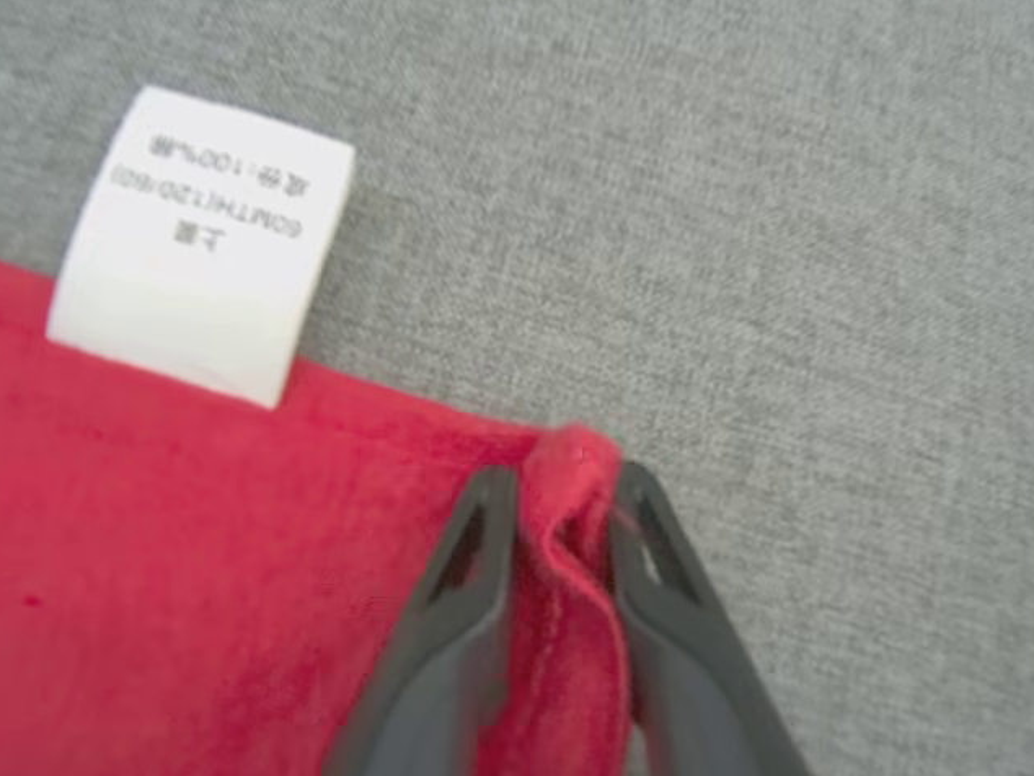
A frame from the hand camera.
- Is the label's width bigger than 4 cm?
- No.
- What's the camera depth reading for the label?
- About 8.8 cm.
